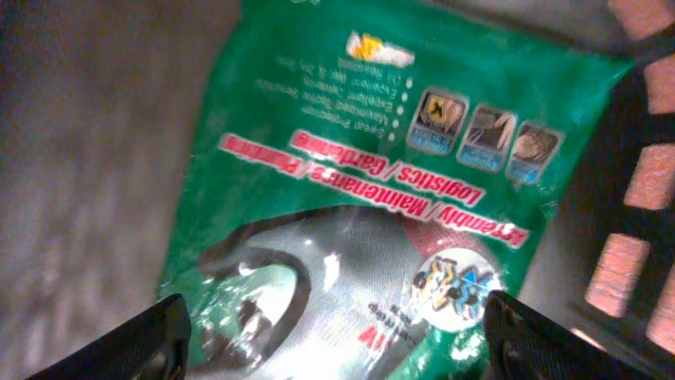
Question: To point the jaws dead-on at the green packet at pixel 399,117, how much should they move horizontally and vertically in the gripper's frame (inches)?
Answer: Right: 0.8 in; up: 1.7 in.

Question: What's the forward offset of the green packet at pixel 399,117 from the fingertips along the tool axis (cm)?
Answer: Approx. 4.3 cm.

